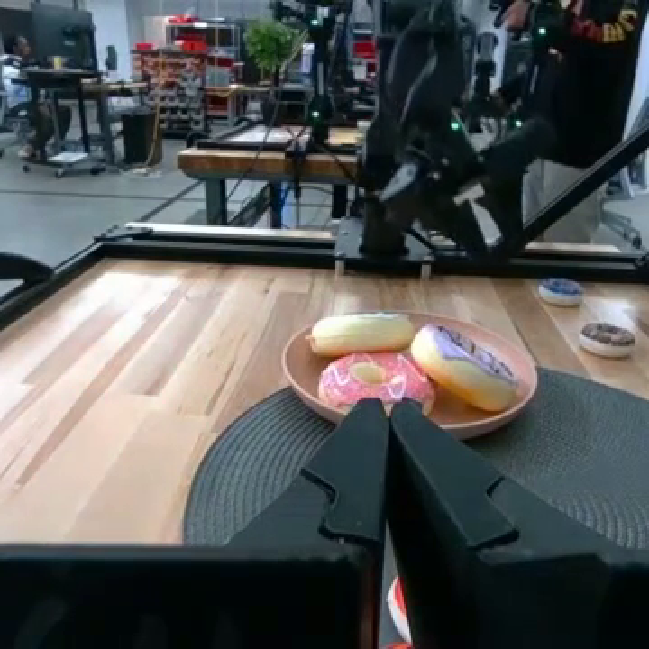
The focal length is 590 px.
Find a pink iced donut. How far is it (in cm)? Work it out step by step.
Location: (381, 375)
Edges: (321, 378), (431, 383)
Apparent span = √((431 - 321)² + (383 - 378)²) = 110 px
True span ≈ 7.7 cm
Distance from the camera = focal length · true span / apparent span = 590 · 7.7 / 110 = 41.3 cm
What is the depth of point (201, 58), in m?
4.12
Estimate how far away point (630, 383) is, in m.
0.49
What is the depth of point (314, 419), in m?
0.42
